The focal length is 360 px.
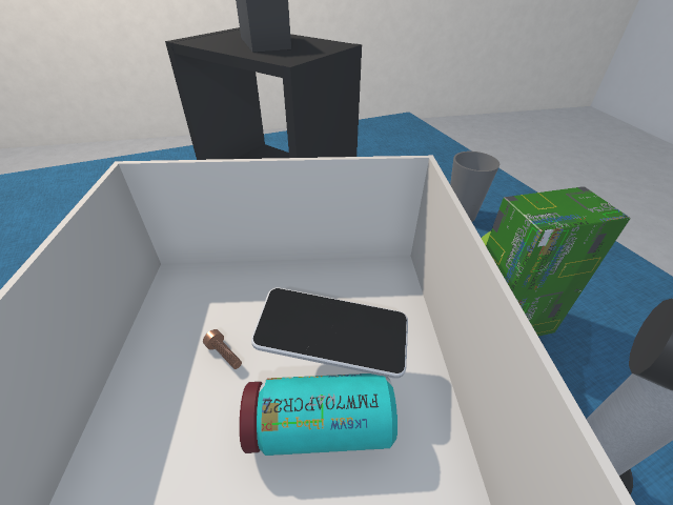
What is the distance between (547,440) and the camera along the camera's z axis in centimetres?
23.2

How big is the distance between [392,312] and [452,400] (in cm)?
11.5

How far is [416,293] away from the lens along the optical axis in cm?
50.7

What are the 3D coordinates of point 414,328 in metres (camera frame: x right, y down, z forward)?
(0.101, 0.098, 0.459)

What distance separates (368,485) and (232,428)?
0.143 metres

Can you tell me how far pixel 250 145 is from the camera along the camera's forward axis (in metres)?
0.814

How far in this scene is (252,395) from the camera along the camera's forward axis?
1.063 feet

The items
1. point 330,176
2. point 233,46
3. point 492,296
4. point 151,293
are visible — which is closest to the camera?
point 492,296

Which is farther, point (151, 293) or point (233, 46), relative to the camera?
point (233, 46)

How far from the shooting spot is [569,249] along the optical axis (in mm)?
352

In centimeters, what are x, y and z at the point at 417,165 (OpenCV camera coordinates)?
(10.6, -11.2, 46.4)

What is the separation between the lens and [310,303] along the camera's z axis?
0.384 metres

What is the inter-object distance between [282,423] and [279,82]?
275.0 centimetres

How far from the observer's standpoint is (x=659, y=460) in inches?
13.65

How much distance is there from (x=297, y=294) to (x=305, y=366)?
92 mm

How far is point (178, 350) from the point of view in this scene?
1.418 ft

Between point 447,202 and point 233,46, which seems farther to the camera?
point 233,46
